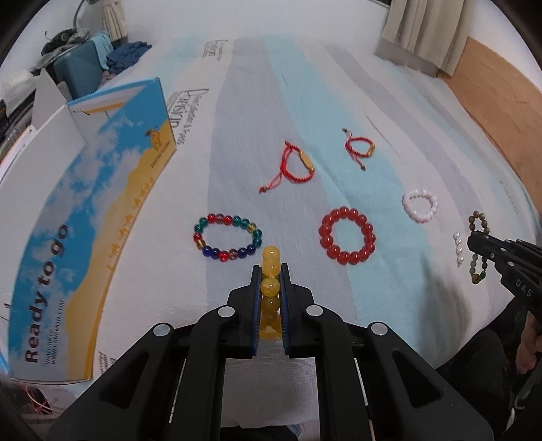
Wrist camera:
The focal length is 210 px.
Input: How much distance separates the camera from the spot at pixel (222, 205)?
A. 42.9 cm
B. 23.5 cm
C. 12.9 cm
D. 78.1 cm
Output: B
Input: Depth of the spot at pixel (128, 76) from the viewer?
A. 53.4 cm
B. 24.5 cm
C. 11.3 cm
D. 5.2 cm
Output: A
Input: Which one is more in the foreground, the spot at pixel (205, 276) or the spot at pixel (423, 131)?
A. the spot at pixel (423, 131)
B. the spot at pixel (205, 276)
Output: B
